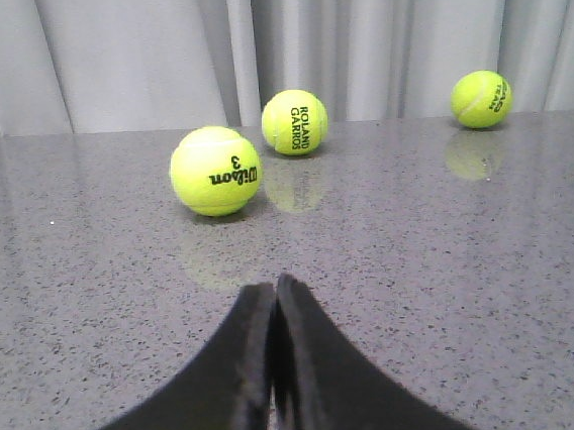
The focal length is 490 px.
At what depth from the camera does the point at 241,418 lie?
2.57 inches

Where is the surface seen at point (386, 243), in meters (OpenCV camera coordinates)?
(0.066, 0.019, 0.333)

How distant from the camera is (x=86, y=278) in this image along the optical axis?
0.30m

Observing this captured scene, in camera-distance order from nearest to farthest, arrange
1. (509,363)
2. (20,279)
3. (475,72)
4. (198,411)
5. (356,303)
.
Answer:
(198,411) < (509,363) < (356,303) < (20,279) < (475,72)

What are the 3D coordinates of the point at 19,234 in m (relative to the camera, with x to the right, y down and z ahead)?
(-0.197, 0.014, 0.364)

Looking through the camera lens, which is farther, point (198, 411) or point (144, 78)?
point (144, 78)

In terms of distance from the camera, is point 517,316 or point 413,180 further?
point 413,180

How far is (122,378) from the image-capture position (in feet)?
0.74

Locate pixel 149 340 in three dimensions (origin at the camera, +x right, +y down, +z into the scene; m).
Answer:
(-0.069, 0.062, 0.247)

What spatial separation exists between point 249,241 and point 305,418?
272 millimetres

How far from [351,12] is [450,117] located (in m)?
0.18

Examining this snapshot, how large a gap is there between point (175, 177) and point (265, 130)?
16.8 centimetres

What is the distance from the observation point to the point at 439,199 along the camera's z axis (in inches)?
15.74

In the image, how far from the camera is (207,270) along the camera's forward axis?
308 millimetres

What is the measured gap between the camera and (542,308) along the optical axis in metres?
0.26

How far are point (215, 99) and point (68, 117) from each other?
0.619 feet

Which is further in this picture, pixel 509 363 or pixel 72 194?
pixel 72 194

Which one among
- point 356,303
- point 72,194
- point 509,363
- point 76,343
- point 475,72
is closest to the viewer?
point 509,363

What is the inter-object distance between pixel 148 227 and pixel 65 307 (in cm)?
10.2

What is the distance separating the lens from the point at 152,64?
0.60 metres

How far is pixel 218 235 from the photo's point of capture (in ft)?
1.15

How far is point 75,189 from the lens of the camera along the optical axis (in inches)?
17.56

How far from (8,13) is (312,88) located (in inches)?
14.46
